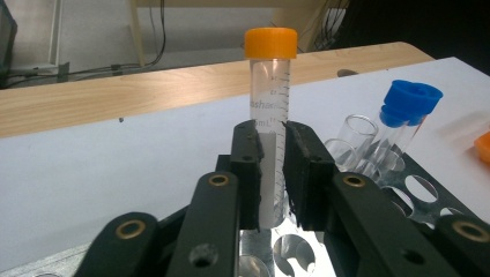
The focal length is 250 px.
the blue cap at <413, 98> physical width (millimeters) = 23
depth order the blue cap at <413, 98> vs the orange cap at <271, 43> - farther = blue cap
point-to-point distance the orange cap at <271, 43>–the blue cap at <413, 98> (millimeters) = 78
